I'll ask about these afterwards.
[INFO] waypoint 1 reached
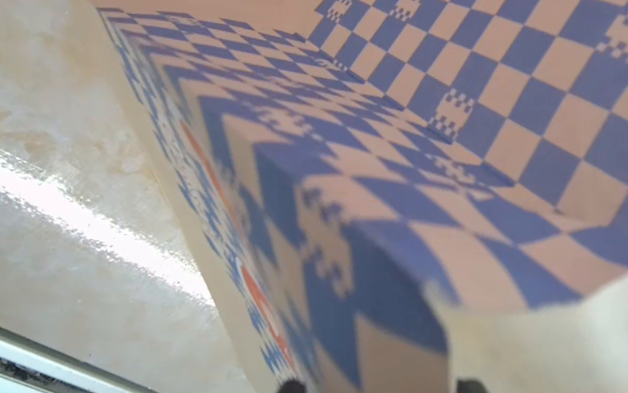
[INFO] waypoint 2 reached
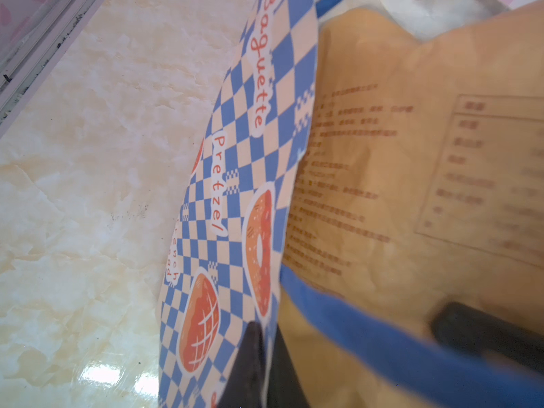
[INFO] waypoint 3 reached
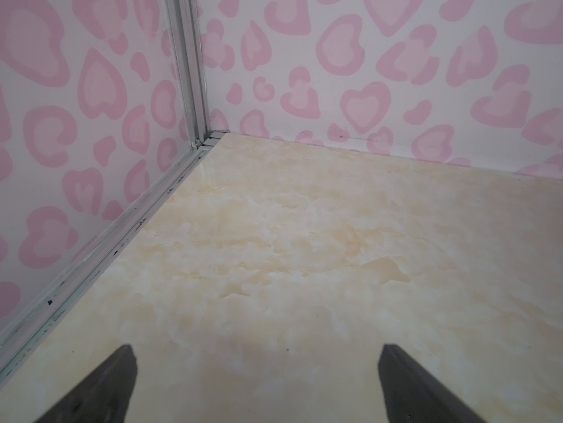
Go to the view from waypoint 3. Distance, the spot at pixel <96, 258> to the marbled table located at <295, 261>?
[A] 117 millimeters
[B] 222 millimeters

[B] 222 millimeters

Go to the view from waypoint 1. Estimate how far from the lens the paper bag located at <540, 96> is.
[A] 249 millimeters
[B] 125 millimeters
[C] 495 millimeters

[B] 125 millimeters

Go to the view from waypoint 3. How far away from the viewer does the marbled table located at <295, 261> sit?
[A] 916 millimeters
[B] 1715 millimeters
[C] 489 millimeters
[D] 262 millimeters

[D] 262 millimeters

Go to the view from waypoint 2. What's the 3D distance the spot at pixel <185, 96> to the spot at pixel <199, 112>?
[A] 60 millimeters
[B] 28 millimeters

[B] 28 millimeters

